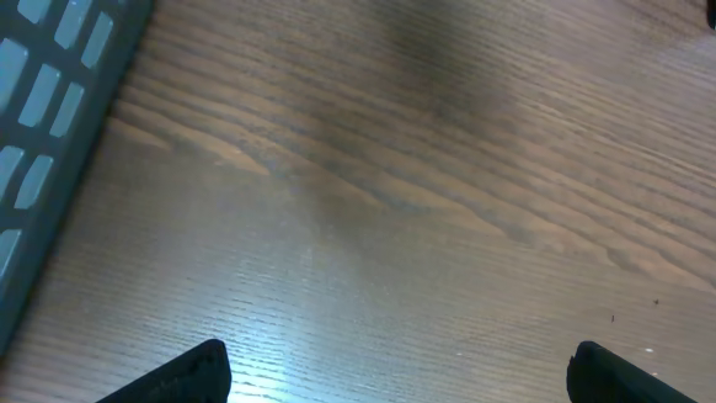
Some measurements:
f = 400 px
Query: what correction lines the end effector up with the grey plastic basket at column 69, row 38? horizontal and vertical
(Unit: centimetres) Return JSON. Positive means right and down.
Result: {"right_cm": -13.8, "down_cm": -6.8}
Query: How far ahead of the fingertips, along the approach axis, is the grey plastic basket at column 69, row 38? (Unit: centimetres) Return JSON.
Result: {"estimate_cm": 11.4}
